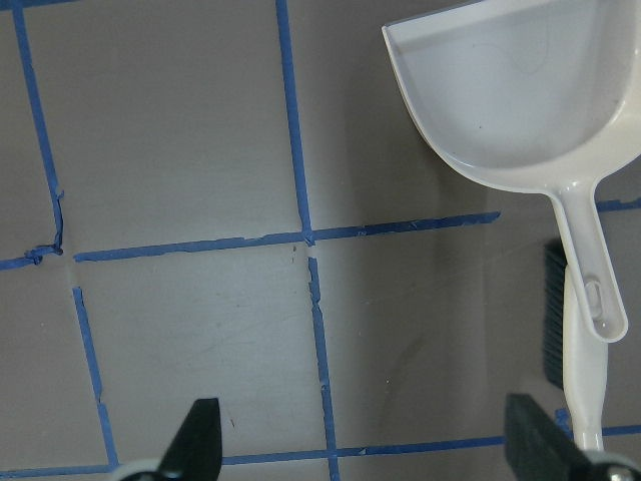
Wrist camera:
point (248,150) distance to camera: 17.3 inches
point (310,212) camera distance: 17.8 inches
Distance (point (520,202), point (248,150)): 10.3 inches
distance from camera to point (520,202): 17.6 inches
